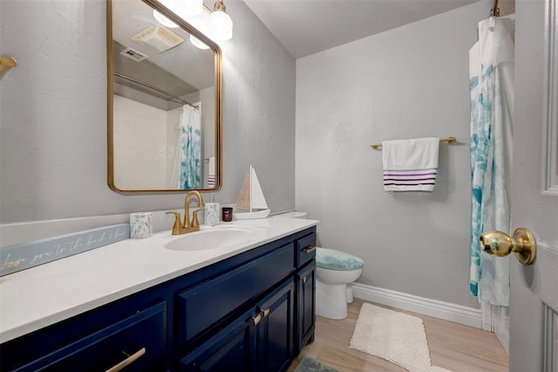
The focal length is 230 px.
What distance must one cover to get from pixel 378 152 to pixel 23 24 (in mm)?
2114

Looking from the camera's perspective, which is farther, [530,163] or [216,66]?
[216,66]

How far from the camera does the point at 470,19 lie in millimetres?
1659

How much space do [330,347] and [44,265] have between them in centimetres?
149

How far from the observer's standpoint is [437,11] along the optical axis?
172 centimetres

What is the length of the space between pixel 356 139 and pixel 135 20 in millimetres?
1743

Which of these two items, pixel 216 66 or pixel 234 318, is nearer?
pixel 234 318

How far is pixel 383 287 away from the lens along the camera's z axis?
198 centimetres

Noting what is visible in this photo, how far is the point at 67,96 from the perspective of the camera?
2.64ft

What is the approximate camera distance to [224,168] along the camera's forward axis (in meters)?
1.51

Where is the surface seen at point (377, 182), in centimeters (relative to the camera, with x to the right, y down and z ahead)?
(86, -3, 199)

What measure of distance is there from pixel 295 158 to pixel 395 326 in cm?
164

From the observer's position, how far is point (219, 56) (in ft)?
4.75

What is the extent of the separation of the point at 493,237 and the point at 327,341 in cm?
142

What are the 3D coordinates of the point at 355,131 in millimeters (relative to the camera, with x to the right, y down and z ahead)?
(697, -498, 2086)

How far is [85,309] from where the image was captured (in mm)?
428

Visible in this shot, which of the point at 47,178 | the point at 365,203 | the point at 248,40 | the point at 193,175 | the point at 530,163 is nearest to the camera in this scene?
the point at 530,163

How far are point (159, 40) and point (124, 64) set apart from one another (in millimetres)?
260

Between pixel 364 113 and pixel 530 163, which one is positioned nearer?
pixel 530 163

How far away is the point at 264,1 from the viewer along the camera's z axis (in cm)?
165

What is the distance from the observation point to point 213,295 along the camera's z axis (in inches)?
27.8

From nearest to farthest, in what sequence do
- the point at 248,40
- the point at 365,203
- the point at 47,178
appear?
1. the point at 47,178
2. the point at 248,40
3. the point at 365,203

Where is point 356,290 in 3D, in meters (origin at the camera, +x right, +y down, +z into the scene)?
(0.70, 0.94, 2.06)
